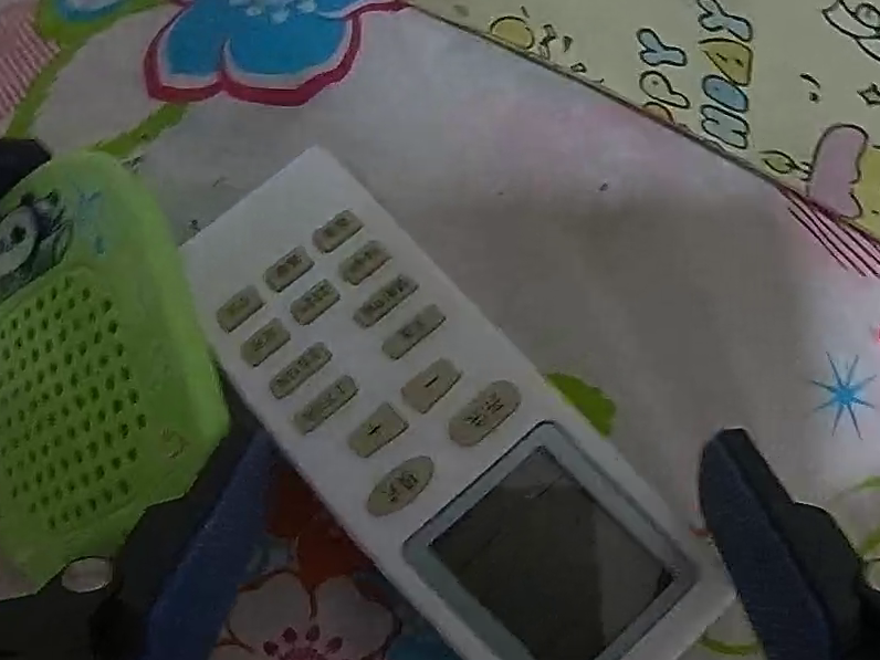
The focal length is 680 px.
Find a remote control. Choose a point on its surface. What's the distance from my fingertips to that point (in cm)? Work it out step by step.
Where the fingertips would meet: at (495, 447), depth ≈ 12.9 cm
Remote control: at (552, 567), depth ≈ 10.7 cm
Ahead = object depth - fingertip depth = 10.7 - 12.9 = -2.2 cm
Right of the fingertips ≈ 1.0 cm
Down from the fingertips ≈ 1.6 cm
Distance = √(ahead² + right² + down²) = √((-2.2)² + 1.0² + 1.6²) = 2.9 cm
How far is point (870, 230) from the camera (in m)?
0.14
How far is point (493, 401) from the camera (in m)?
0.12
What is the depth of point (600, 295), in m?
0.15
